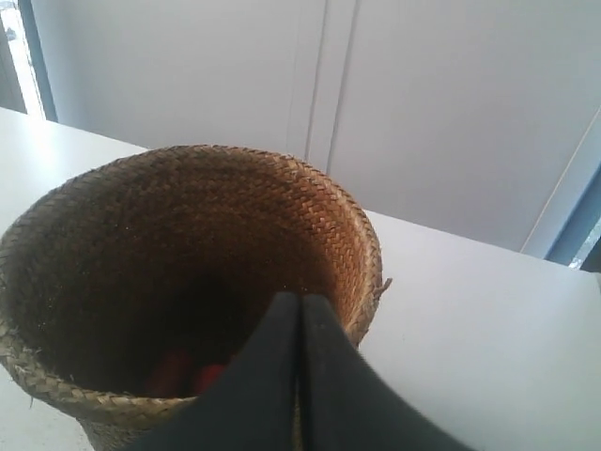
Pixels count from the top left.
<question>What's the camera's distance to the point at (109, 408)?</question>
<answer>23.0 cm</answer>
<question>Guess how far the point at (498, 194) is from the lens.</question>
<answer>120.8 cm</answer>
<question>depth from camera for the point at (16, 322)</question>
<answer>28.4 cm</answer>
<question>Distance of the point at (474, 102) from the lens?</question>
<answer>108.5 cm</answer>
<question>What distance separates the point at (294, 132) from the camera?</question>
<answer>126.9 cm</answer>
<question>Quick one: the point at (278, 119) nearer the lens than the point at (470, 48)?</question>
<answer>no</answer>
